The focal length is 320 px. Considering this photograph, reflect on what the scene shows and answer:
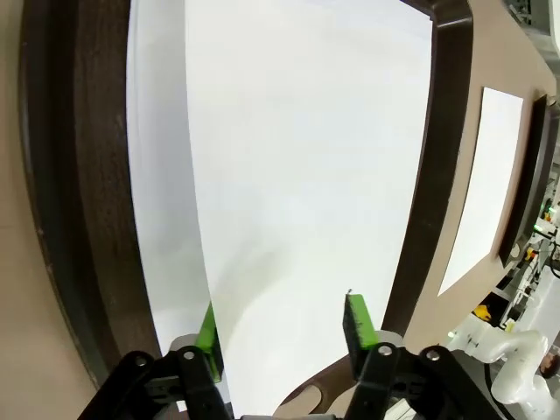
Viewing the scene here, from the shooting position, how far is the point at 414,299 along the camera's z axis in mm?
292

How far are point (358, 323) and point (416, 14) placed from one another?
215 millimetres

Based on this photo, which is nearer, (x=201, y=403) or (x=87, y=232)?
(x=201, y=403)

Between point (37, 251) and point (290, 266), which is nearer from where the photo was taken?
point (37, 251)

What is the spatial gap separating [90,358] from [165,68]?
15.6cm

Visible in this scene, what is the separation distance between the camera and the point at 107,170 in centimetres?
12.2

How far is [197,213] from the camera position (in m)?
0.154

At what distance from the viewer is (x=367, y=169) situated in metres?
0.211

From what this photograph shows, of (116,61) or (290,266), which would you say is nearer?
(116,61)

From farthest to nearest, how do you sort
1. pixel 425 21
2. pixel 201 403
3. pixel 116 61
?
1. pixel 425 21
2. pixel 116 61
3. pixel 201 403

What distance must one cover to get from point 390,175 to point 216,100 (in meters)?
0.149

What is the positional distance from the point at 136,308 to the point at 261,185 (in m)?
0.096

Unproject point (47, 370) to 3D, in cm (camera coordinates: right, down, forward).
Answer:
(-13.8, 9.6, 13.5)

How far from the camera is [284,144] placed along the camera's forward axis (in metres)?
0.168

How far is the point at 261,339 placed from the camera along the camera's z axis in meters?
0.210

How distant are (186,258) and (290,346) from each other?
0.409 feet

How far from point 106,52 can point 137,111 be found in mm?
30

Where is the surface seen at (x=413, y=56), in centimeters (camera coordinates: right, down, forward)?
(10.1, -11.5, 20.0)

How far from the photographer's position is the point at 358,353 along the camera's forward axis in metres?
0.106

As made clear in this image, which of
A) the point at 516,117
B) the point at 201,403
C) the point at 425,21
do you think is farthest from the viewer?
the point at 516,117

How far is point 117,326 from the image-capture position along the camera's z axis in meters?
0.149

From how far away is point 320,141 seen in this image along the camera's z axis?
0.592ft

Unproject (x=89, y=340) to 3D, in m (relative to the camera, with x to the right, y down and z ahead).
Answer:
(-0.102, 0.071, 0.140)
